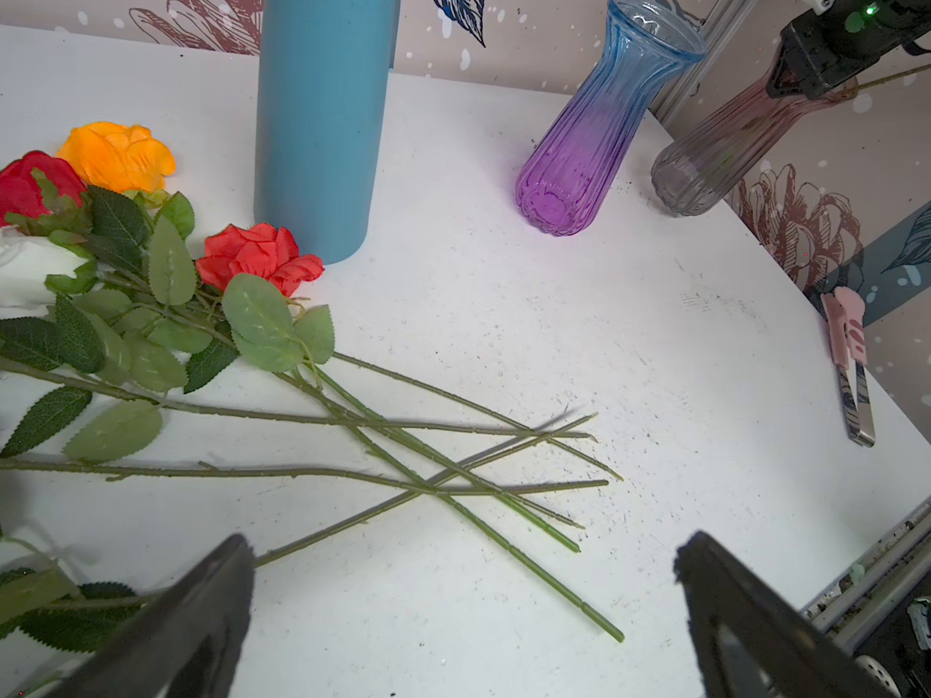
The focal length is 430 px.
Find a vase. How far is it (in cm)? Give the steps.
Position in the image: (323, 51)
Edge pixels: (258, 89), (384, 102)
Apparent span = √((384 - 258)² + (102 - 89)²) = 127 px
Physical span ≈ 8.2 cm
Distance from the camera = focal length × physical span / apparent span = 430 × 8.2 / 127 = 27.8 cm
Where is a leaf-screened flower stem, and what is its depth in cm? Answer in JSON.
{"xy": [341, 356], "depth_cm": 35.2}
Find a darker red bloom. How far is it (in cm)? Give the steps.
Position in the image: (2, 195)
Edge pixels: (19, 159), (36, 217)
Apparent span = √((36 - 19)² + (217 - 159)²) = 60 px
Physical span ≈ 4.3 cm
Distance from the camera = focal length × physical span / apparent span = 430 × 4.3 / 60 = 30.8 cm
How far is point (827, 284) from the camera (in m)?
0.68
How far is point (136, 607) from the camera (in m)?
0.23
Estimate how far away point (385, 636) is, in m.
0.26
